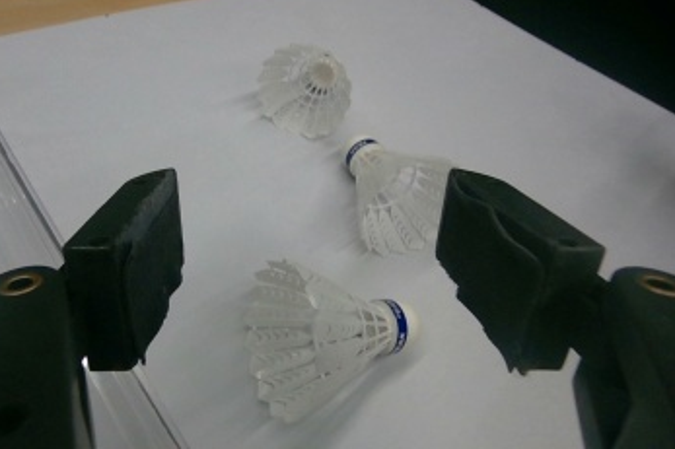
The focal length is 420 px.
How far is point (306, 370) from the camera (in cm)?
19.7
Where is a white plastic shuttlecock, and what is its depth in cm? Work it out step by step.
Position in the image: (403, 195)
Endpoints: (378, 251), (398, 154)
Size in pixels = √((398 − 378)² + (251 − 154)²) = 99 px
Actual size ≈ 5.9 cm
Distance = focal length × actual size / size in pixels = 420 × 5.9 / 99 = 25.0 cm
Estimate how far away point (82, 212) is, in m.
0.230
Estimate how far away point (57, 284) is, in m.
0.072
